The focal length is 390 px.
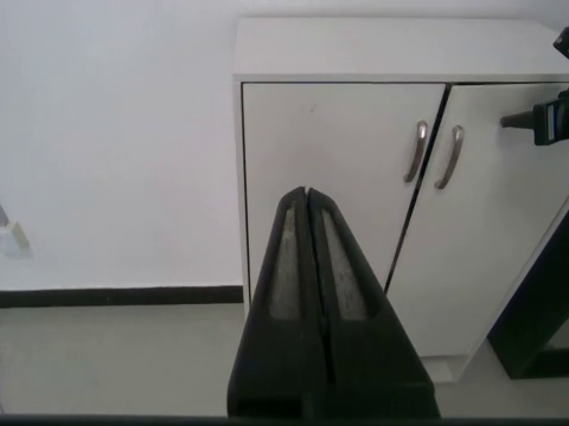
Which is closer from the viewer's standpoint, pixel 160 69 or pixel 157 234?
pixel 160 69

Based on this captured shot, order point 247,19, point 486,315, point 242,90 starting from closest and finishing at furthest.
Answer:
point 242,90 < point 247,19 < point 486,315

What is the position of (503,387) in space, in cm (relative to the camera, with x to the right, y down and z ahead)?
(51.5, 41.3, 91.3)

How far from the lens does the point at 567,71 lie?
0.438 m

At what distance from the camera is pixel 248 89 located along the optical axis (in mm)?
396

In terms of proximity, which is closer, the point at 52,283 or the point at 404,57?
the point at 404,57

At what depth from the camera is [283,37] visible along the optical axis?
503 mm

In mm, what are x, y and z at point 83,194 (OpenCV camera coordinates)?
(-416, -38, 787)

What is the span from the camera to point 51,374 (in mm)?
875

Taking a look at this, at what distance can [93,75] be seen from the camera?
2.097ft

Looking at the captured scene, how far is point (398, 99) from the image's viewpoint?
1.410 feet

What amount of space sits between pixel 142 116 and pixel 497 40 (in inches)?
22.45

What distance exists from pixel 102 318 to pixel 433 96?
36.52 inches

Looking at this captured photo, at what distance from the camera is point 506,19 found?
0.636 meters

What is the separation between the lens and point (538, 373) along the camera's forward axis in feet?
3.011

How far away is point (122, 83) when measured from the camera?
0.652 metres

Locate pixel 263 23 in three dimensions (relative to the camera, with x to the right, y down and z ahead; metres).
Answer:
(-0.031, -0.279, 0.568)

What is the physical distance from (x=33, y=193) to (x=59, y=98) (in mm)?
232

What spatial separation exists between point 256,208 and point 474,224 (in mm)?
323

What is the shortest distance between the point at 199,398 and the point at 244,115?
695mm

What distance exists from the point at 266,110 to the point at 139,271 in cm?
68.1

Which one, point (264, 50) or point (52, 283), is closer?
point (264, 50)

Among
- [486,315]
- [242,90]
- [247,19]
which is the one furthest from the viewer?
[486,315]
